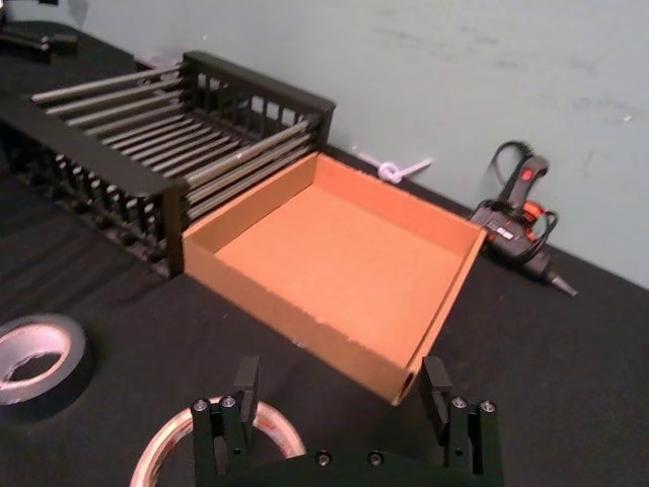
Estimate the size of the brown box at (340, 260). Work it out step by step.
Real size ≈ 19.8 cm
Edge pixels: (234, 200), (443, 319)
Size in pixels = sqrt((443 - 234)^2 + (319 - 200)^2) = 241 px
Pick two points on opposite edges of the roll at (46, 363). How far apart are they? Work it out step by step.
Real size ≈ 6.1 cm
Edge pixels: (46, 315), (46, 417)
Size in pixels = 417 - 315 = 102 px
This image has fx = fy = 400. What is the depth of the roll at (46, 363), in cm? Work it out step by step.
Distance = focal length * real size / size in pixels = 400 * 6.1 / 102 = 23.9 cm
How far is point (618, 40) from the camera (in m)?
0.340
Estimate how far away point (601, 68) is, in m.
0.355
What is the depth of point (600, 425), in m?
0.283
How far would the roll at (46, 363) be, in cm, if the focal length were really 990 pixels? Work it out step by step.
Distance = focal length * real size / size in pixels = 990 * 6.1 / 102 = 59.2 cm
